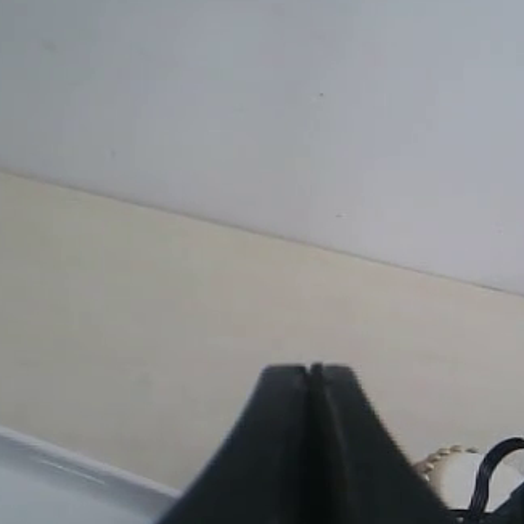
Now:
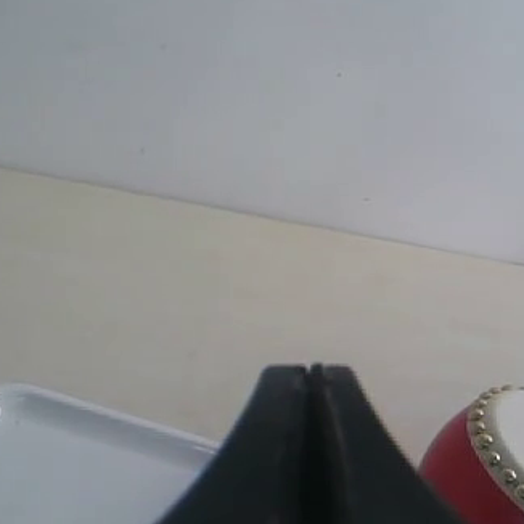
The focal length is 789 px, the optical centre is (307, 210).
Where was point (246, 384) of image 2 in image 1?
[197, 417]
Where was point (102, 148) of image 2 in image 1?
[71, 148]
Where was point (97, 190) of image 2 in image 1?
[63, 190]
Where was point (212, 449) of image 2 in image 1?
[155, 491]
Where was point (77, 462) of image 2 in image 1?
[14, 503]
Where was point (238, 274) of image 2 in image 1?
[201, 290]
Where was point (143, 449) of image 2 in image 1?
[84, 489]
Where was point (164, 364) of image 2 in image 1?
[115, 392]
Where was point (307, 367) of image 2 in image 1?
on the gripper
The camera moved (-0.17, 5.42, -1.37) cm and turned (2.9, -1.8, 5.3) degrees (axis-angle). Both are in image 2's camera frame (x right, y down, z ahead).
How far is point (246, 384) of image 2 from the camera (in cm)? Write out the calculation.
Same point in image 1: (197, 417)
Lens distortion: small
Without the rotation = (197, 417) rotated by (-2.9, 1.8, -5.3) degrees = (242, 468)
Disparity in y = 468 − 384 = 84 px
Pixels from centre = 468 − 210 = 258 px
Depth = (focal length × move down − pixels from centre × move ahead) / disparity = (789 × 5.42 − 258 × (-1.37)) / 84 = (4276.38 − (-353.46)) / 84 = 4629.84 / 84 = 55.1 cm
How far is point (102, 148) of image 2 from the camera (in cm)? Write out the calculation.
Same point in image 1: (71, 148)
Lens distortion: small
Without the rotation = (71, 148) rotated by (-2.9, 1.8, -5.3) degrees = (95, 209)
Disparity in y = 209 − 148 = 61 px
Pixels from centre = 209 − 210 = -1 px
Depth = (focal length × move down − pixels from centre × move ahead) / disparity = (789 × 5.42 − (-1) × (-1.37)) / 61 = (4276.38 − 1.37) / 61 = 4275.01 / 61 = 70.1 cm
